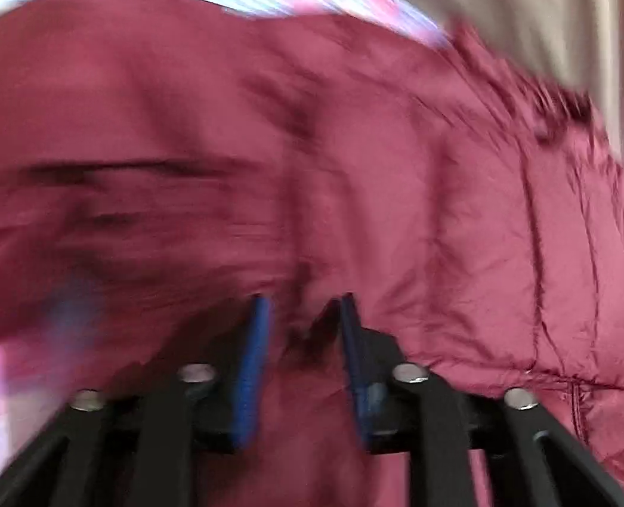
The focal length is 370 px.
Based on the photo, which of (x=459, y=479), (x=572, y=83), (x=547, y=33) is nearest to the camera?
(x=459, y=479)

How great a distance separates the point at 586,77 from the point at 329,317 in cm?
37.7

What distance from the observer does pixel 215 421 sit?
6.9 centimetres

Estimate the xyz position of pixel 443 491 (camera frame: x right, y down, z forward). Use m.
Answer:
(0.022, 0.041, 0.050)

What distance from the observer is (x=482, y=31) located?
27.1 cm

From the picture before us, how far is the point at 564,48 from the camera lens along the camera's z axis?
0.254 m

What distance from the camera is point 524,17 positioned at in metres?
0.240

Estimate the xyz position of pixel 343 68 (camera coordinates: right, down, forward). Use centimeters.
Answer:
(1.7, -9.2, 16.6)

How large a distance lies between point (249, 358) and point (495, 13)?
0.338m

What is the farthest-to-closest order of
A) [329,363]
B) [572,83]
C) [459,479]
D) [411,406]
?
[572,83] > [329,363] > [411,406] > [459,479]

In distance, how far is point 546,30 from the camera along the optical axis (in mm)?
244

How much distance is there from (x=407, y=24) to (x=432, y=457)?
289mm

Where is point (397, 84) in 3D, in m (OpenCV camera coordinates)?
(0.047, -0.090, 0.179)

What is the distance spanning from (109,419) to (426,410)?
0.219 ft

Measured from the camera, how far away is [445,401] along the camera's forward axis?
7.1 cm

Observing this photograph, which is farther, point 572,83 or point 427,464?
point 572,83

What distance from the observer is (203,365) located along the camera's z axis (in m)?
0.082

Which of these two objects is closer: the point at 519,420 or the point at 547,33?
the point at 519,420

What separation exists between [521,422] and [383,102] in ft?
0.510

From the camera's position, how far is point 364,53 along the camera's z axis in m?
0.176

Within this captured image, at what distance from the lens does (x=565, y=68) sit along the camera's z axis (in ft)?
0.906

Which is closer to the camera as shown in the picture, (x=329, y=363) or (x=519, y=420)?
(x=519, y=420)

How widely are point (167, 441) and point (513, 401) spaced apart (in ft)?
0.237
